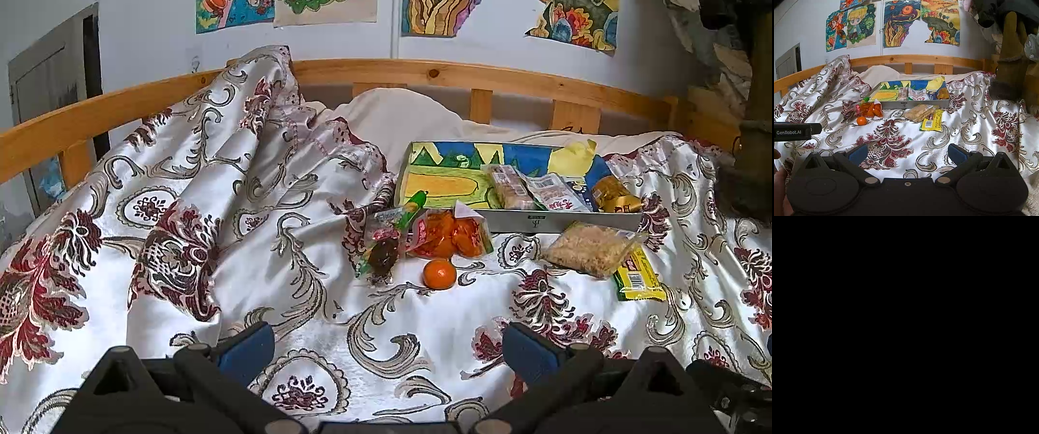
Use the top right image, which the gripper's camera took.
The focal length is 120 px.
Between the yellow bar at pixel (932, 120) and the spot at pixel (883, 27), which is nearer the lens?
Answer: The yellow bar at pixel (932, 120)
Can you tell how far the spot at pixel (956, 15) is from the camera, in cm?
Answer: 58.7 centimetres
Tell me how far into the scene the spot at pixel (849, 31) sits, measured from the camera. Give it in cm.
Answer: 72.9 centimetres
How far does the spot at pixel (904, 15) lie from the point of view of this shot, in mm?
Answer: 646 millimetres
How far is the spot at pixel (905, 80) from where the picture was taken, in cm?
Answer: 67.1 centimetres
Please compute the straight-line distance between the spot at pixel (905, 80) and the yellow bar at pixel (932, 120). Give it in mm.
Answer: 397 millimetres
